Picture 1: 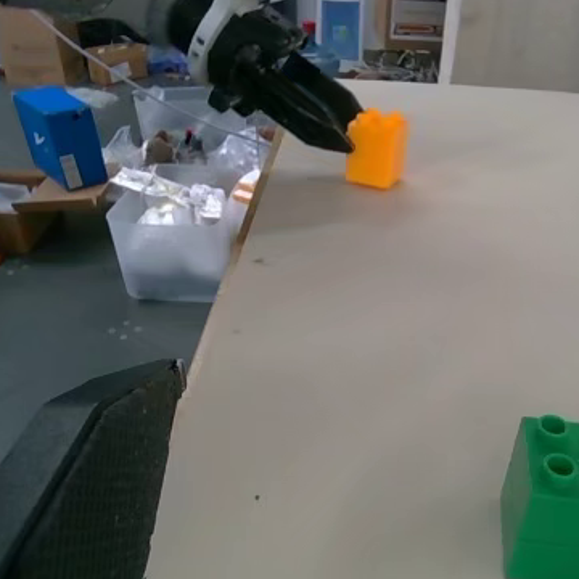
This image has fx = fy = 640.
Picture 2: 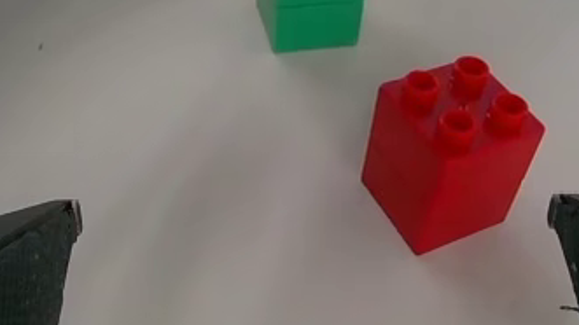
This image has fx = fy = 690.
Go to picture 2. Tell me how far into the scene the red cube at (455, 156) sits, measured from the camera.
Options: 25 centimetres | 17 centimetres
17 centimetres
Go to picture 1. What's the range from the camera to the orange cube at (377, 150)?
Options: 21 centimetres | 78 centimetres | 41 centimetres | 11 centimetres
41 centimetres
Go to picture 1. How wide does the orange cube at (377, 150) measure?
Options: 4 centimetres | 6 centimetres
4 centimetres
